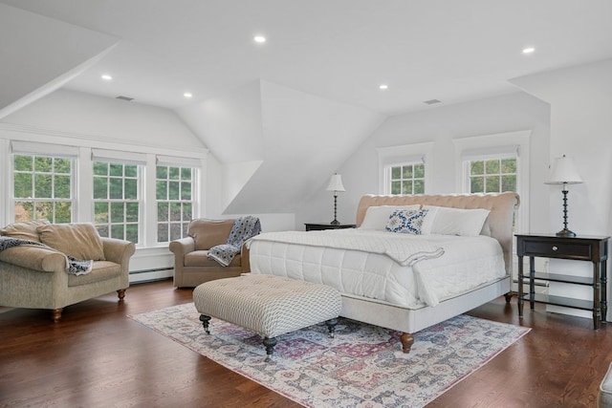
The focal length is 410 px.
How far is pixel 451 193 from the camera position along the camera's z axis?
5.50 metres

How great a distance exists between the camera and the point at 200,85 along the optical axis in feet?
15.6

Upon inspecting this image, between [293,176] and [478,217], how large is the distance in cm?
297

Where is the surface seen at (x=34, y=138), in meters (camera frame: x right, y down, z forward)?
(-3.11, -0.76, 4.68)

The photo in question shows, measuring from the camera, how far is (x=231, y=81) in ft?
15.2

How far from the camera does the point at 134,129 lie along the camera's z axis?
556cm

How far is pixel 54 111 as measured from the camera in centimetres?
486

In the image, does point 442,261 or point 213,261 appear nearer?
point 442,261

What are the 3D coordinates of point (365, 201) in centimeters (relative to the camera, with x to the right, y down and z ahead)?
(84, -4, 574)

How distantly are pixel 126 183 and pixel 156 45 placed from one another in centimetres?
261

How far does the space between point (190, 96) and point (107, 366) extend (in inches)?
139

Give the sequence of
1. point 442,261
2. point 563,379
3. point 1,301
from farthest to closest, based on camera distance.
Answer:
1. point 1,301
2. point 442,261
3. point 563,379

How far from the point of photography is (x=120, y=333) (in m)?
3.39

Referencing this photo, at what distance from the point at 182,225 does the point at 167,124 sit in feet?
5.00

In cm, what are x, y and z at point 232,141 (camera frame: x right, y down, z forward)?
(-104, -89, 582)

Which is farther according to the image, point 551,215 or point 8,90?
point 551,215

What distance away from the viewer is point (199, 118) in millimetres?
5816

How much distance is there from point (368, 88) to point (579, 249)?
2.76 m

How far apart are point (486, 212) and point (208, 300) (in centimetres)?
305

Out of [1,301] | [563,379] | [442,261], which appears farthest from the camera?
[1,301]

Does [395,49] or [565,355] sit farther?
[395,49]

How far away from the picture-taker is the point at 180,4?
285 centimetres

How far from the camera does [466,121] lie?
5.45 m
